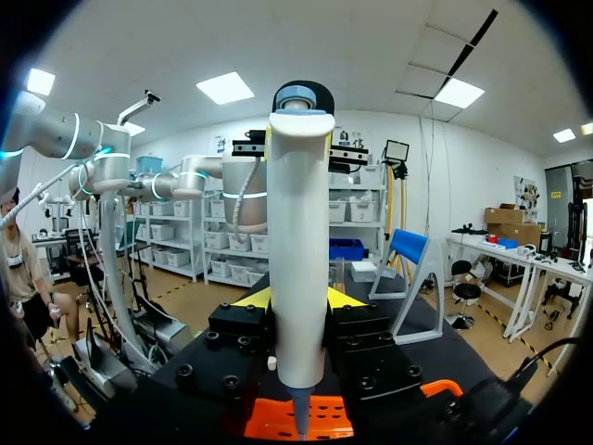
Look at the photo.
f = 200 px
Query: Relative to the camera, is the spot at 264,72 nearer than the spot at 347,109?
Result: Yep.
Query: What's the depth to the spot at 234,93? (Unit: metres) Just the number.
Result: 2.11
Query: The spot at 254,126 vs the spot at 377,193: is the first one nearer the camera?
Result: Nope.
